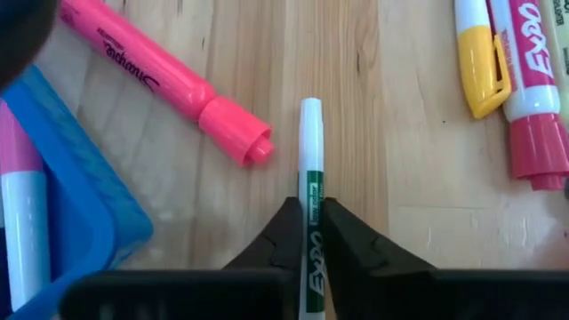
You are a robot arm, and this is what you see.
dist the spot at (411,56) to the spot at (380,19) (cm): 2.3
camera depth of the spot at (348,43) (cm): 13.1
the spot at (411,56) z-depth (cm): 13.0
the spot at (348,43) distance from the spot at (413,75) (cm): 3.2
